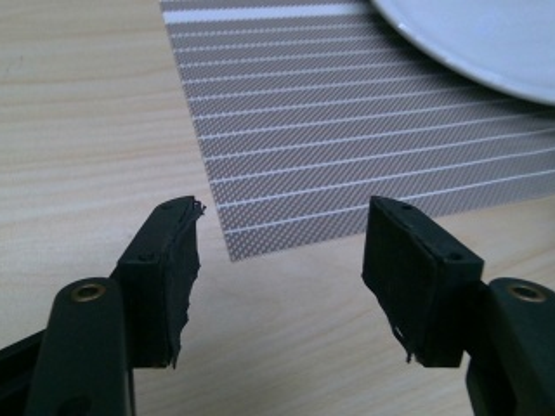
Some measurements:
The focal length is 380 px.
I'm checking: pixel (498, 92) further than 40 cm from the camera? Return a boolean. false
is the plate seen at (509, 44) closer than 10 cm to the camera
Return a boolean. false
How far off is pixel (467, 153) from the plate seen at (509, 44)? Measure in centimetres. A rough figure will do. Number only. 11
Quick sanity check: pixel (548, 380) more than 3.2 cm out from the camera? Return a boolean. true
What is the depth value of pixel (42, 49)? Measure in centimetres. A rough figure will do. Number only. 19
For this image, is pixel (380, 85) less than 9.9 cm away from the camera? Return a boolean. false
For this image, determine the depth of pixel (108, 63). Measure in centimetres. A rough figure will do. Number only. 19
